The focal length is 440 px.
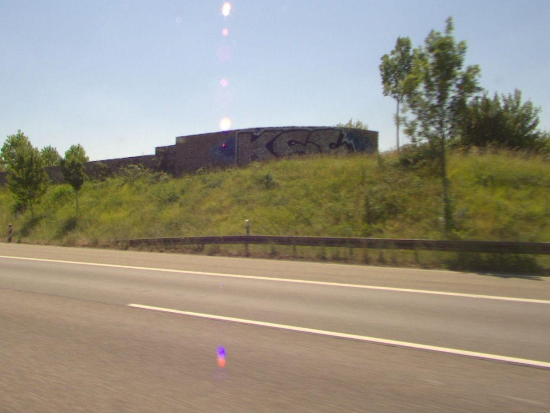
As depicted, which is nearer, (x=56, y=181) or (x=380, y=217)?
(x=380, y=217)

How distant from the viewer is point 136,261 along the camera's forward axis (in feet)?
45.8

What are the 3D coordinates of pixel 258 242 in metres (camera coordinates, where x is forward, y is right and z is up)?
(16.14, -0.62, -1.27)

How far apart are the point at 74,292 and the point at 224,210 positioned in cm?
1430

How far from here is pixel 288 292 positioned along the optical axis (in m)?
8.75

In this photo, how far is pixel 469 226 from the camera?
54.3ft

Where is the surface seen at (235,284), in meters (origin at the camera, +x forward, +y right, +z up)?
(9.65, -0.88, -1.66)

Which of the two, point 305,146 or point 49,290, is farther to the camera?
point 305,146

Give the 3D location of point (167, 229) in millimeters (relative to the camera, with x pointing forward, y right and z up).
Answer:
(22112, -5543, -1118)

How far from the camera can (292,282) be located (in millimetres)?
10068

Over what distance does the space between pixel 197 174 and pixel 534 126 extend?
18.9 meters

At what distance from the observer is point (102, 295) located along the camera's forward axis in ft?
25.9

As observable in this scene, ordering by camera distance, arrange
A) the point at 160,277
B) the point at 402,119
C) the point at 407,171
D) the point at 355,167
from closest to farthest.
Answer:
the point at 160,277 → the point at 402,119 → the point at 407,171 → the point at 355,167

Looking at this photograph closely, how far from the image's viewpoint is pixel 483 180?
740 inches

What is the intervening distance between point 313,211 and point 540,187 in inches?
332

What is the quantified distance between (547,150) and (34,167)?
31.7 metres

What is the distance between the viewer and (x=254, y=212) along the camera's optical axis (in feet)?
68.1

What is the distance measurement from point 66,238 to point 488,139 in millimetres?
22670

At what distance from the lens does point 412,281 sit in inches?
425

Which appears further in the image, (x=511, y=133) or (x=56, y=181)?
(x=56, y=181)

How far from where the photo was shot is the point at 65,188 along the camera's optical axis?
32.6m

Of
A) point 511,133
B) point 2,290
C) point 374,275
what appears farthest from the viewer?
point 511,133

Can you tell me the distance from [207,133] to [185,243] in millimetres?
12743
